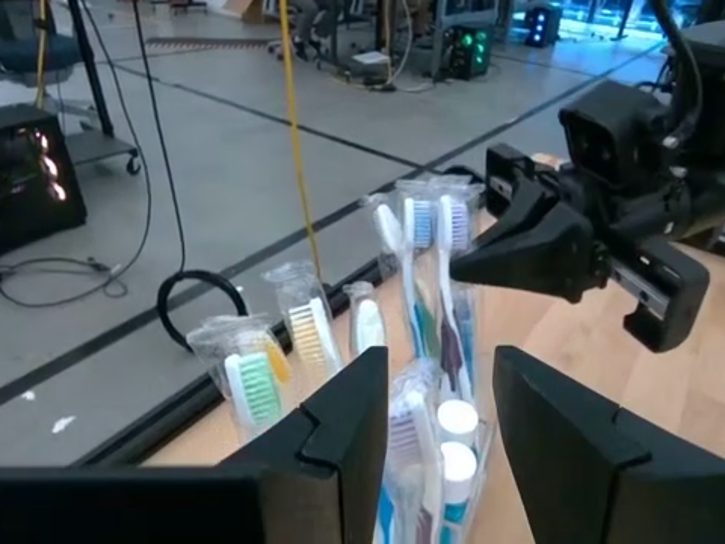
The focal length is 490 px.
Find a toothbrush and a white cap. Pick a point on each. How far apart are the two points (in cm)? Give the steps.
Toothbrush: pixel (452, 218), depth ~ 27.7 cm
White cap: pixel (458, 454), depth ~ 24.1 cm
Difference across the image ~ 12.0 cm
Depth difference = 27.7 - 24.1 = 3.6 cm
Straight-line distance = sqrt(difference across the image**2 + depth difference**2) = sqrt(12.0**2 + 3.6**2) = 12.5 cm
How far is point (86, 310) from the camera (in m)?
1.722
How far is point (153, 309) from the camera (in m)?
1.752
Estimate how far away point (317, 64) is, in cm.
481.4
